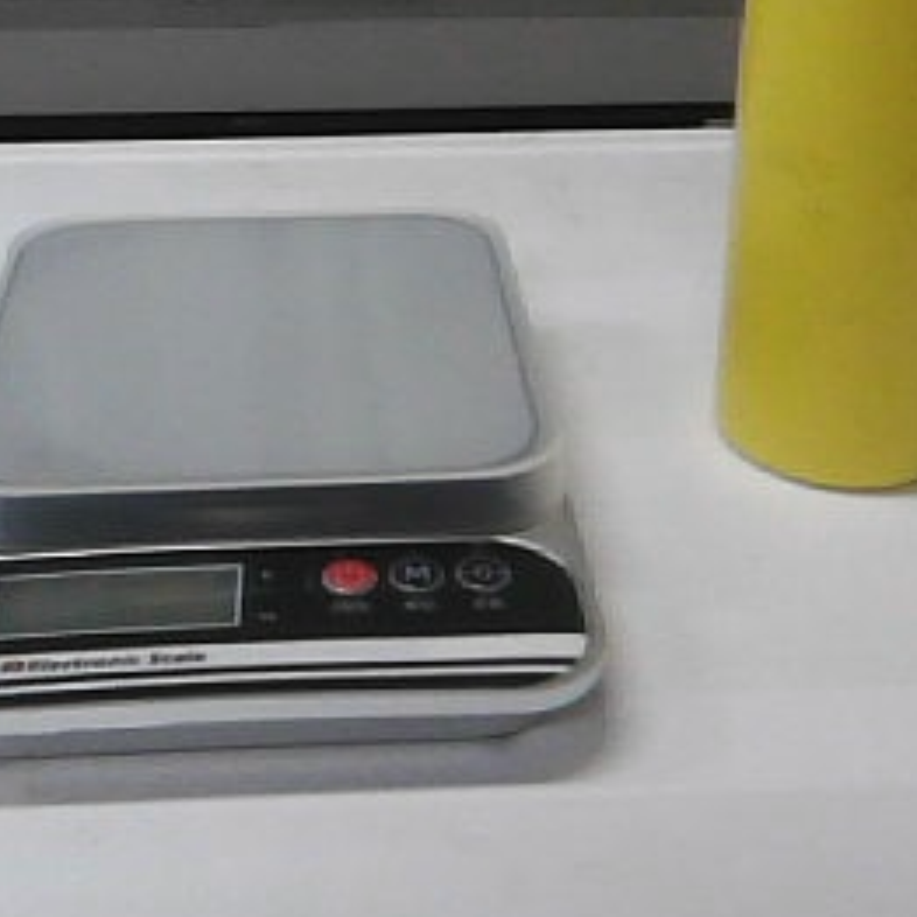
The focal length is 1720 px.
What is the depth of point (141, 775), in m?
0.34
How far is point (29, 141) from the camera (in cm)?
65.5
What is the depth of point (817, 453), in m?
0.43
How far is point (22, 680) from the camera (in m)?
0.34
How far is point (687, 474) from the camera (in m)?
0.44
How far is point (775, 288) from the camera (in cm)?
42.5
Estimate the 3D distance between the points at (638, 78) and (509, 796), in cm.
38.9
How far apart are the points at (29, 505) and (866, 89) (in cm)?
21.0
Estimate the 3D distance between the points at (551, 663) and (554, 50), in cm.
36.9
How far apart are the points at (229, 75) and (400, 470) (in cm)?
32.5
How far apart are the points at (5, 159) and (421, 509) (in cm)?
31.4
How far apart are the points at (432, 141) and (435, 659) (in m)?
0.33
